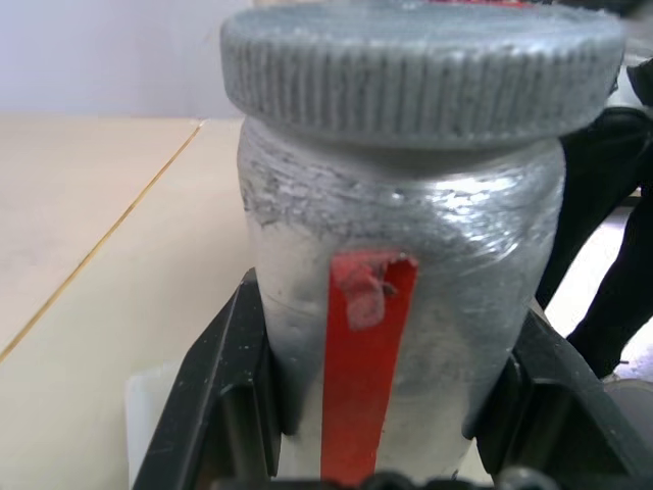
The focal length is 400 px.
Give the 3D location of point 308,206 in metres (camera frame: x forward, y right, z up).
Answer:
(0.055, -0.003, 0.005)

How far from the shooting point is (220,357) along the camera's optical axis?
6.1 cm

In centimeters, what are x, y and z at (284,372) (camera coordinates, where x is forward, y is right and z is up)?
(6.4, -0.7, -2.0)

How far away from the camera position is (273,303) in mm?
59

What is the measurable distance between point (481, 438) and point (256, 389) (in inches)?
1.66

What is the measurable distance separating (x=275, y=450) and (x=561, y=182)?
64mm

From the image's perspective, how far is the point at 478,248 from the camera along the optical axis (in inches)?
2.08

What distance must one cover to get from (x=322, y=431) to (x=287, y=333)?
1.9 centimetres

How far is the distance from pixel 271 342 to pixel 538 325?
0.045m

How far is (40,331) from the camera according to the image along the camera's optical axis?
0.261 meters

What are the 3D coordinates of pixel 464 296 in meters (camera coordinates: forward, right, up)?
(0.054, 0.018, -0.007)

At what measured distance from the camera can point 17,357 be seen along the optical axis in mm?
243

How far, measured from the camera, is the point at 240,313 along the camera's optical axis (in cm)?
6.9

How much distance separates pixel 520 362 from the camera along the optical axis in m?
0.061

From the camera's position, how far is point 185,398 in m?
0.057

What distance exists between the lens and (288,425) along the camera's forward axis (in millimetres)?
71

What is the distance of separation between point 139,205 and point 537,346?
0.401m

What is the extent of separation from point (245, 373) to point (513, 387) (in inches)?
1.61
